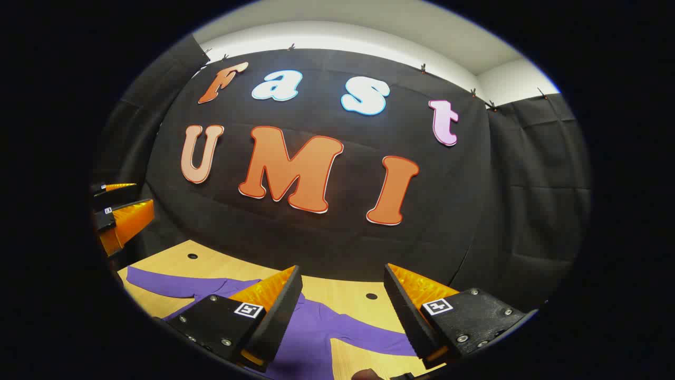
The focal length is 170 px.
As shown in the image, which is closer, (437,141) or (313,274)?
(437,141)

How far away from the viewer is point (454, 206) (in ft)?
2.21

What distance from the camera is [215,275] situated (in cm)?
47.3

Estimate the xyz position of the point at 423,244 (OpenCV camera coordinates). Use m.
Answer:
(0.405, 0.267, 0.711)

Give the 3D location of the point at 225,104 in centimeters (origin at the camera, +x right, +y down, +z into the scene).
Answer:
(-49.5, -45.0, 50.9)

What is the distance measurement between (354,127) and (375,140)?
95 millimetres

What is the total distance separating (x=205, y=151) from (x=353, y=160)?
0.62 meters

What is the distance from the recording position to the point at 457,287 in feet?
2.15

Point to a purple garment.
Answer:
[311, 330]

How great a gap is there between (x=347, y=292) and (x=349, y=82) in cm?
102.6

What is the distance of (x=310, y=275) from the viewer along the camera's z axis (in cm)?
72.9

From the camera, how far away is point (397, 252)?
28.08 inches

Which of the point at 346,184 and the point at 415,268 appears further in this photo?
the point at 415,268

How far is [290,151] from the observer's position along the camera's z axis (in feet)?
1.83

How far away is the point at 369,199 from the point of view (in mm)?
630

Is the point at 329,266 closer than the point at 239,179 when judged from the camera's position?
No

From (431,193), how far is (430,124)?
34.2 cm

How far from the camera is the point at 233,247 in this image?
2.144 feet
